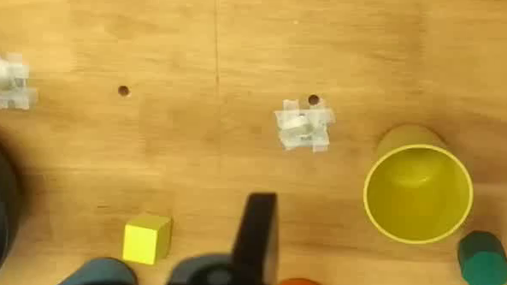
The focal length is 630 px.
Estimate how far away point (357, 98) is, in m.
0.52
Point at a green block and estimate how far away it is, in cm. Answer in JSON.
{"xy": [484, 260], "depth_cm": 51.2}
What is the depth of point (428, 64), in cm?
50.2
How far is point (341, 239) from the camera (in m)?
0.56
